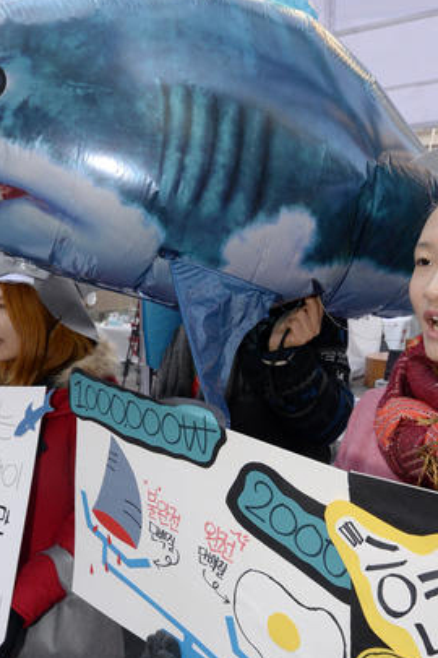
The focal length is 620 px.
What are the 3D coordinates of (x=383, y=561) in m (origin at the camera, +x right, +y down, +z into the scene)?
(0.23, 0.32, 0.82)

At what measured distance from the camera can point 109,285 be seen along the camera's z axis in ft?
4.24

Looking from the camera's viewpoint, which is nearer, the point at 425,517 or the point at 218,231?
the point at 425,517

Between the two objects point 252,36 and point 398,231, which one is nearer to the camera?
point 252,36

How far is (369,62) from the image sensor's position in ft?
15.0

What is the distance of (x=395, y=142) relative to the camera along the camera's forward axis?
4.85ft

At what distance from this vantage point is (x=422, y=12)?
4121mm

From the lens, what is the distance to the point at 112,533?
1288mm

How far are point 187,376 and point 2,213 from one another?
2.41 feet

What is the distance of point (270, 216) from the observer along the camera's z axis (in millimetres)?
1236

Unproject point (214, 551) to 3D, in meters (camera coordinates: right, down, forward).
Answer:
(-0.01, 0.40, 1.07)

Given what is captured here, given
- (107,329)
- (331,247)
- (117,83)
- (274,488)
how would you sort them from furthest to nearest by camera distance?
(107,329) > (331,247) > (117,83) > (274,488)

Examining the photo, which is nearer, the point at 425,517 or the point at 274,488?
the point at 425,517

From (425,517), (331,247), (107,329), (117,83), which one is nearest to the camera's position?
(425,517)

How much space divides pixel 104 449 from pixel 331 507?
592mm

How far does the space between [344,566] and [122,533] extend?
0.56 metres

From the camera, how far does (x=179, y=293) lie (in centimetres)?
125

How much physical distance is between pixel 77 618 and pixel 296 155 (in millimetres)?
1165

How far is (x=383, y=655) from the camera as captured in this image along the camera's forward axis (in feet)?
2.68

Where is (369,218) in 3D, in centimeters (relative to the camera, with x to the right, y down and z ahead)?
(33, -24, 140)

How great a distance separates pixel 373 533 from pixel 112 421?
24.5 inches

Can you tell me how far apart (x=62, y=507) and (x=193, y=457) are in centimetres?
62

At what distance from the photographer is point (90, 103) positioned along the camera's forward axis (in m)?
1.11
